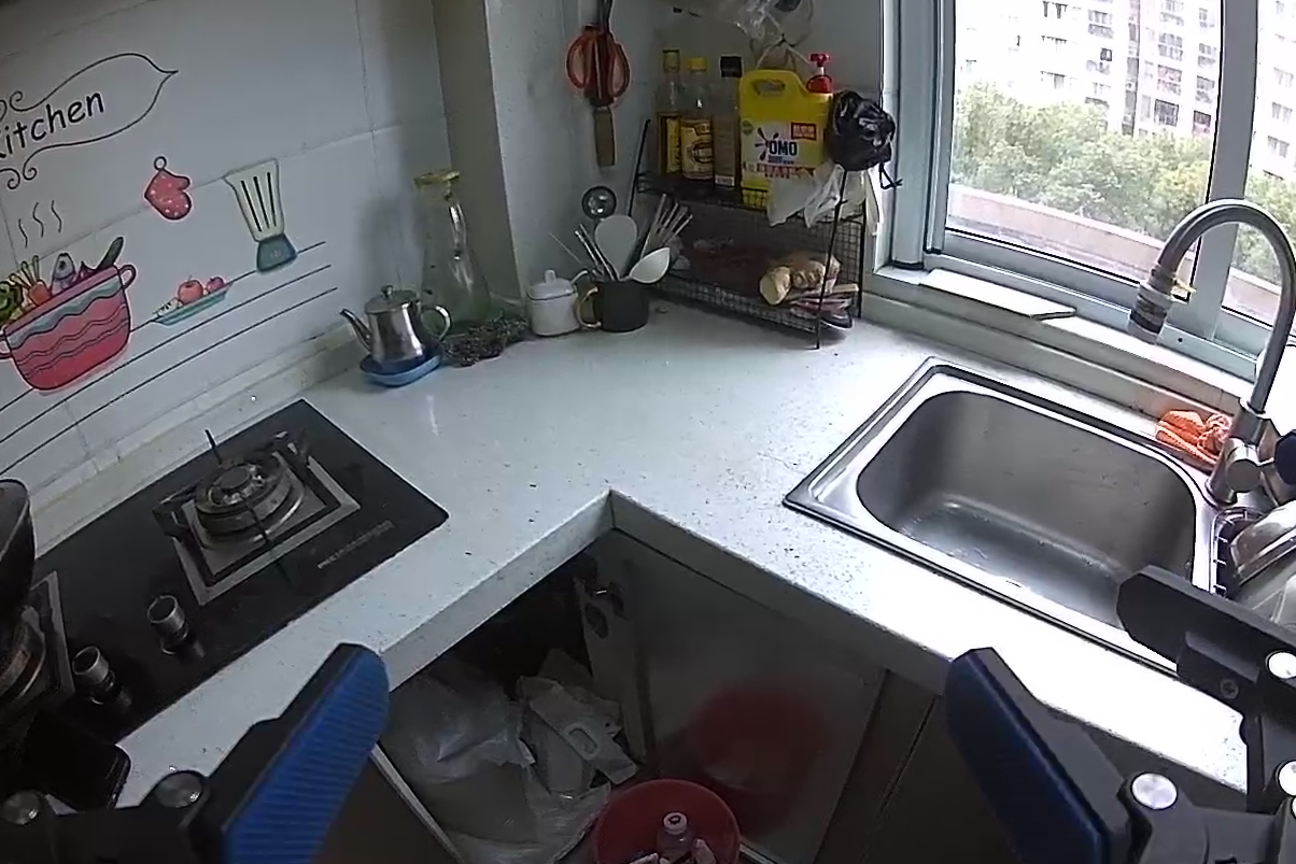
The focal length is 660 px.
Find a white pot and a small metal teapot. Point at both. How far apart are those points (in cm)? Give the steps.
White pot: pixel (555, 305), depth ≈ 96.5 cm
Small metal teapot: pixel (399, 326), depth ≈ 88.2 cm
Difference in the image plane ≈ 22.1 cm
Depth difference = 96.5 - 88.2 = 8.3 cm
Total distance = sqrt(difference in the image plane^2 + depth difference^2) = sqrt(22.1^2 + 8.3^2) = 23.6 cm
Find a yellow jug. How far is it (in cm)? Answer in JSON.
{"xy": [784, 138], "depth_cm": 86.1}
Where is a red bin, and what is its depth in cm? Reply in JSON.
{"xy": [668, 853], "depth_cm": 98.8}
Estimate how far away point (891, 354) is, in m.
0.911
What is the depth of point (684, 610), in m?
0.731
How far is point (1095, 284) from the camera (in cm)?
82.0
